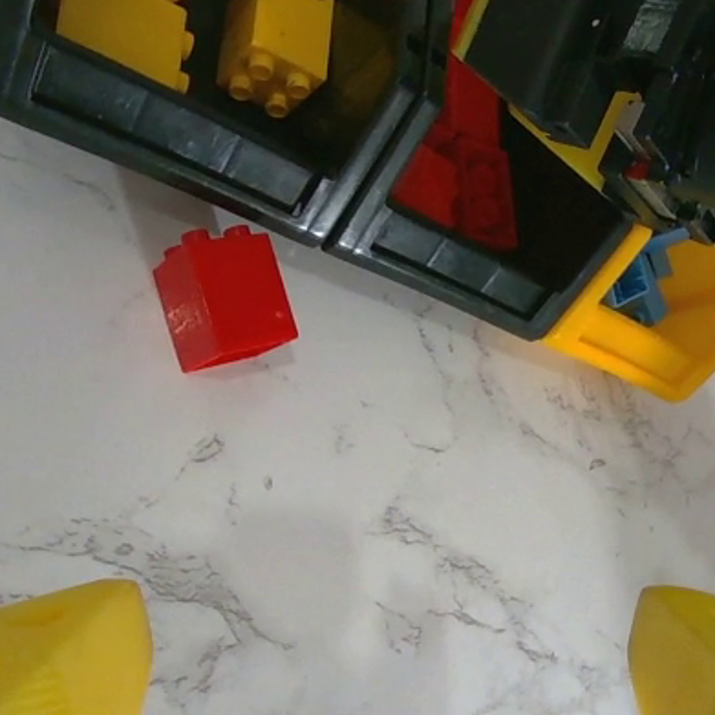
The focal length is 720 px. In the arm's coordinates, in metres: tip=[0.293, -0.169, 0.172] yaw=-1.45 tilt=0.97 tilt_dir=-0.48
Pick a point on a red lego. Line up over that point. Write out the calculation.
Red lego: at (222, 289)
Going straight down, the gripper lands at: (57, 586)
Offset right in the image: about 0.033 m
Offset up in the image: about 0.095 m
Image right, in the arm's axes = (cos(yaw), sin(yaw)) = (cos(-1.45), sin(-1.45)) = (0.121, -0.993)
Image up, in the arm's axes = (-sin(yaw), cos(yaw)) = (0.993, 0.121)
Move = offset right * image right + offset up * image up = 0.033 * (0.121, -0.993) + 0.095 * (0.993, 0.121) = (0.098, -0.021) m
Goal = tip + move = (0.293, -0.169) + (0.098, -0.021) = (0.391, -0.190) m
Length of the move = sqrt(0.098^2 + (-0.021)^2) = 0.100 m
Lined up already (within 0.02 m)? 0.100 >= 0.02, so no
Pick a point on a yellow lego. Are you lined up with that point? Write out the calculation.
Yellow lego: at (273, 57)
Going straight down, the gripper lands at: (57, 586)
Offset right in the image: about 0.045 m
Offset up in the image: about 0.188 m
Image right, in the arm's axes = (cos(yaw), sin(yaw)) = (cos(-1.45), sin(-1.45)) = (0.121, -0.993)
Image up, in the arm's axes = (-sin(yaw), cos(yaw)) = (0.993, 0.121)
Move = offset right * image right + offset up * image up = 0.045 * (0.121, -0.993) + 0.188 * (0.993, 0.121) = (0.192, -0.022) m
Goal = tip + move = (0.293, -0.169) + (0.192, -0.022) = (0.485, -0.191) m
Length of the move = sqrt(0.192^2 + (-0.022)^2) = 0.193 m
Lined up (within 0.02 m)? 0.193 >= 0.02, so no
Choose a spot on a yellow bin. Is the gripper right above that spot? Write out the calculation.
Yellow bin: at (668, 359)
Going straight down, the gripper lands at: (57, 586)
Offset right in the image: about 0.280 m
Offset up in the image: about 0.115 m
Image right, in the arm's axes = (cos(yaw), sin(yaw)) = (cos(-1.45), sin(-1.45)) = (0.121, -0.993)
Image up, in the arm's axes = (-sin(yaw), cos(yaw)) = (0.993, 0.121)
Move = offset right * image right + offset up * image up = 0.280 * (0.121, -0.993) + 0.115 * (0.993, 0.121) = (0.148, -0.264) m
Goal = tip + move = (0.293, -0.169) + (0.148, -0.264) = (0.441, -0.433) m
Length of the move = sqrt(0.148^2 + (-0.264)^2) = 0.303 m
Lined up (within 0.02 m)? 0.303 >= 0.02, so no
